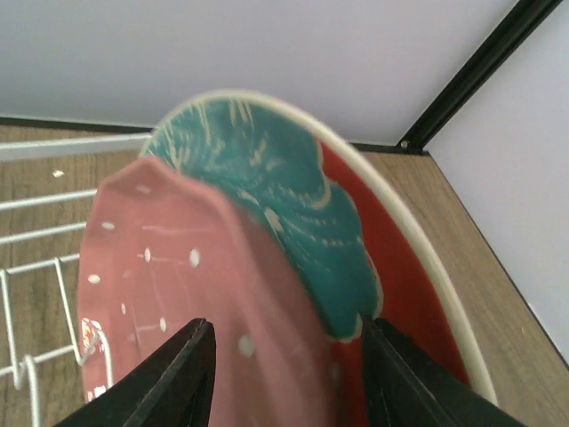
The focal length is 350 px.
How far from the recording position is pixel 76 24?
0.308 m

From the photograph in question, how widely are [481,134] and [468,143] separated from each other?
0.073 feet

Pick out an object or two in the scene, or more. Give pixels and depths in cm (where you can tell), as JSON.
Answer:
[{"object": "floral plate", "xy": [293, 213], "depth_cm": 11.6}, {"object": "pink plate", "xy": [178, 285]}]

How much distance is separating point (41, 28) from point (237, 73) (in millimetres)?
188

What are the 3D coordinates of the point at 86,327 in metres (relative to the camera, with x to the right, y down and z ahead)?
(-0.119, 0.069, 0.209)

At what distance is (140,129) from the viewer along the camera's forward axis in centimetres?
41.0

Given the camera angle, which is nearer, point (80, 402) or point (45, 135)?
point (80, 402)

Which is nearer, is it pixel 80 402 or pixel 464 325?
pixel 464 325

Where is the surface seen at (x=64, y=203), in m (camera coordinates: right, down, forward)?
(-0.178, -0.008, 0.280)

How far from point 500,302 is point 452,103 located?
29.3 cm

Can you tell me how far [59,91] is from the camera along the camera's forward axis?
1.161ft

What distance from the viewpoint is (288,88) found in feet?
1.439

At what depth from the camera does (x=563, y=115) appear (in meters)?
0.415

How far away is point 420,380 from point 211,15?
0.366 metres

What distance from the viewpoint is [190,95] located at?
0.405 m

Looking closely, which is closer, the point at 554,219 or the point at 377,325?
the point at 377,325

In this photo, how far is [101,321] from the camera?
20.2cm

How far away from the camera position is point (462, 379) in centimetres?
7.0
